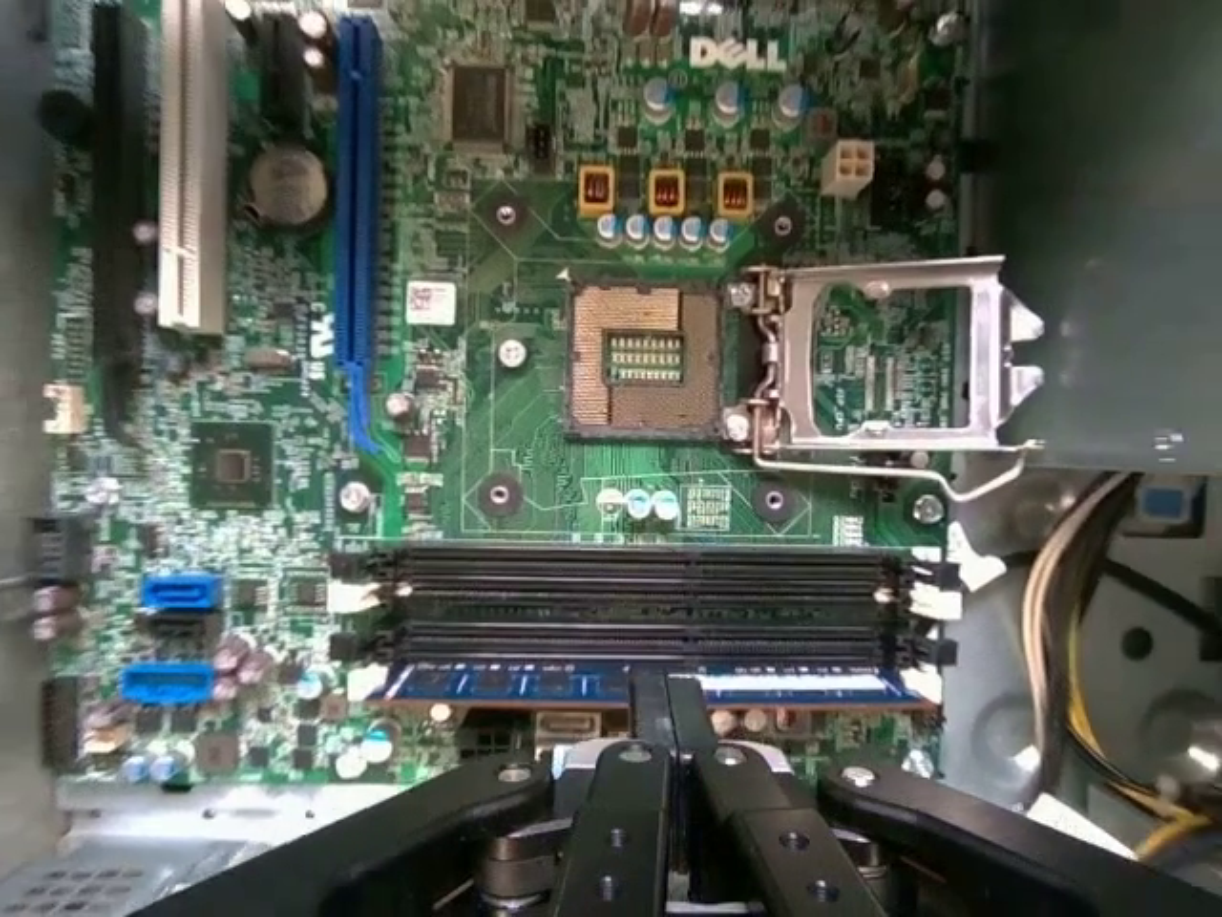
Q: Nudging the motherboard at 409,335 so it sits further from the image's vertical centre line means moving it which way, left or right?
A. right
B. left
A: B
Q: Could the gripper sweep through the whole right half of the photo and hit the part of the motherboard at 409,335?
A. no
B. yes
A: A
